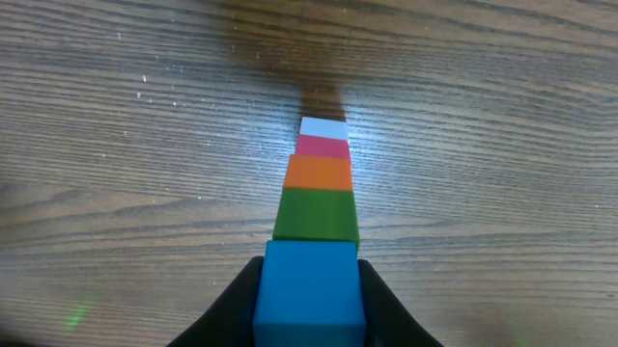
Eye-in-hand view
Input: How much distance separates the camera from the orange cube at (x=318, y=172)?
Output: 122 millimetres
Input: Could you figure out which of the blue cube at (x=309, y=299) and the white cube at (x=323, y=127) is farther away?
Output: The white cube
Input: What's the distance from my viewpoint to the green cube at (x=316, y=214)?
Output: 101 millimetres
Input: Is the pink cube at (x=323, y=147) less than 60 millimetres from the camera? (Y/N)
Output: N
Input: Camera distance of point (x=91, y=162)?
Output: 201 millimetres
